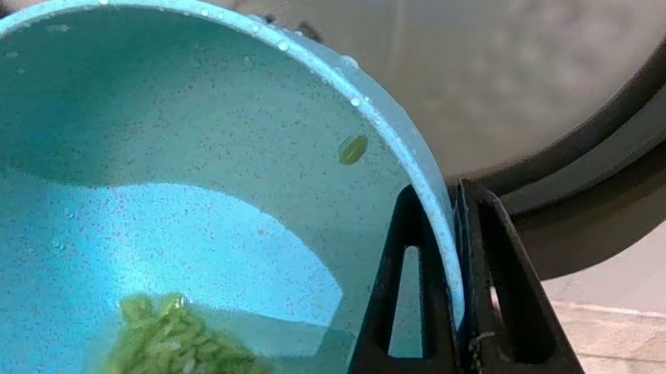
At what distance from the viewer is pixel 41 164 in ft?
0.465

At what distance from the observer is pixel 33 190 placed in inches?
5.68

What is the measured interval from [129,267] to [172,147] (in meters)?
0.040

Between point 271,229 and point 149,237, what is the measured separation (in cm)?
3.5

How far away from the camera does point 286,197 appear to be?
15.8 cm

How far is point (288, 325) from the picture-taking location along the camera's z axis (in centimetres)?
16.8

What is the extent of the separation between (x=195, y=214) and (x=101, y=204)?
2.5 centimetres

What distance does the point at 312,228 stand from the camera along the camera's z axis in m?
0.160

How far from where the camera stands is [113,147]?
14.6 cm

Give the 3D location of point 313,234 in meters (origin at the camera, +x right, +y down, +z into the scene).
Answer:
(-0.005, 0.014, 0.160)

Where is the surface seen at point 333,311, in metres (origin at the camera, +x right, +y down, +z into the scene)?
(0.000, 0.039, 0.165)

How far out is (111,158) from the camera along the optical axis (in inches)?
5.84

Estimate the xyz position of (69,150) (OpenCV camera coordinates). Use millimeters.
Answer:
(-65, -9, 143)

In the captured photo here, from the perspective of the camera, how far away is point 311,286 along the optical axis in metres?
0.164

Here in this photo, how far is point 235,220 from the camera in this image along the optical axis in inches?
6.35

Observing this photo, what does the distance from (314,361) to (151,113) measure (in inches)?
3.36
